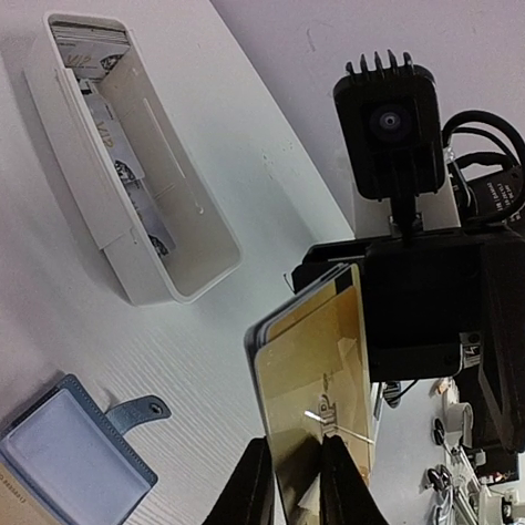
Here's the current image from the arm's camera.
<question>Please say whether the card holder at (65, 451) lies to the right of the robot's hand.</question>
<answer>no</answer>
<question>what depth is the card holder at (65, 451) at
[centimetres]</question>
<answer>about 18.9 cm</answer>
